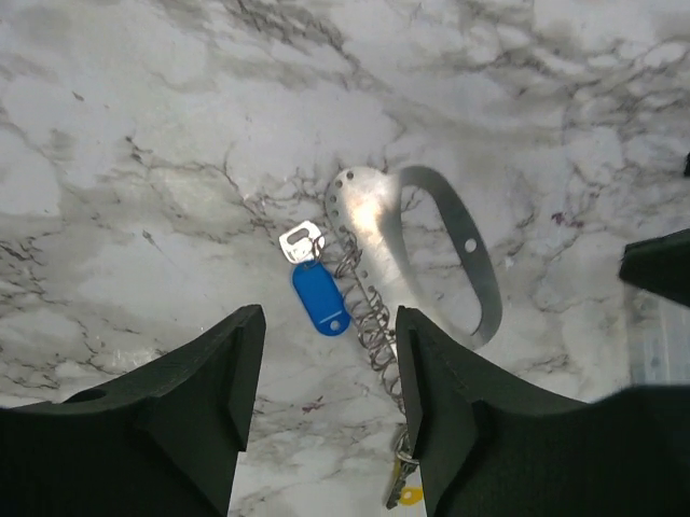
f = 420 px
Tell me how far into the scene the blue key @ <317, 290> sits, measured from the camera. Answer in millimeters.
250 mm

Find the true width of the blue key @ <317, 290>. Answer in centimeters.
2.2 cm

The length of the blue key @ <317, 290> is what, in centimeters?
4.7 cm

